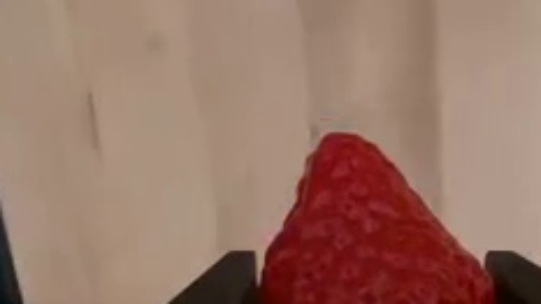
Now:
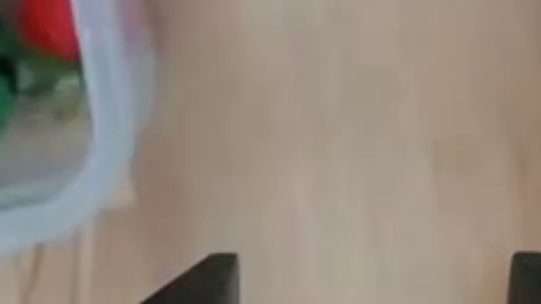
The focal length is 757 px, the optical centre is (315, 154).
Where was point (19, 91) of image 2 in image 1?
out of view
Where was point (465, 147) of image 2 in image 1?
out of view
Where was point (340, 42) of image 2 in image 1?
out of view
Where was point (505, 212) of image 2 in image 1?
out of view
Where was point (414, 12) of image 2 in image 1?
out of view
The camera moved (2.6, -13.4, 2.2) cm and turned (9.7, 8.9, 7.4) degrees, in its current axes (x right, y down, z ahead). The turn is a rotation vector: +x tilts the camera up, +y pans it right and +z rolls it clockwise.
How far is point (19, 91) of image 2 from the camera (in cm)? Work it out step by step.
Same point in image 1: out of view, so can't triangulate
Depth by eye: about 21.1 cm
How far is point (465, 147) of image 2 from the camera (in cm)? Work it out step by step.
Same point in image 1: out of view, so can't triangulate
Depth by eye: about 23.4 cm
